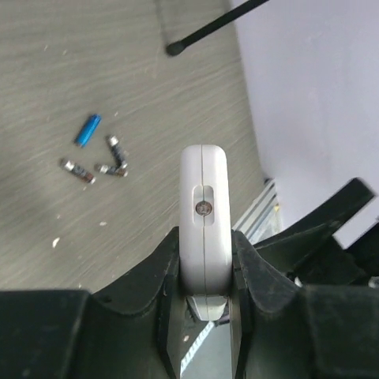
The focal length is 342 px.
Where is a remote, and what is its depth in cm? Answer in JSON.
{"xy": [204, 207], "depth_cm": 11.5}
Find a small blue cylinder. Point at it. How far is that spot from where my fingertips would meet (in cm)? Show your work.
Where the fingertips would meet: pixel (204, 232), depth ≈ 14.9 cm
Small blue cylinder: pixel (87, 130), depth ≈ 38.7 cm
Ahead = object depth - fingertip depth = 38.7 - 14.9 = 23.8 cm
Right of the fingertips ≈ -13.8 cm
Down from the fingertips ≈ -8.6 cm
Distance = √(ahead² + right² + down²) = √(23.8² + (-13.8)² + (-8.6)²) = 28.8 cm
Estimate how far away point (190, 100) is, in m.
0.563
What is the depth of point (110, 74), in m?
0.422
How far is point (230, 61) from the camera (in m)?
0.669
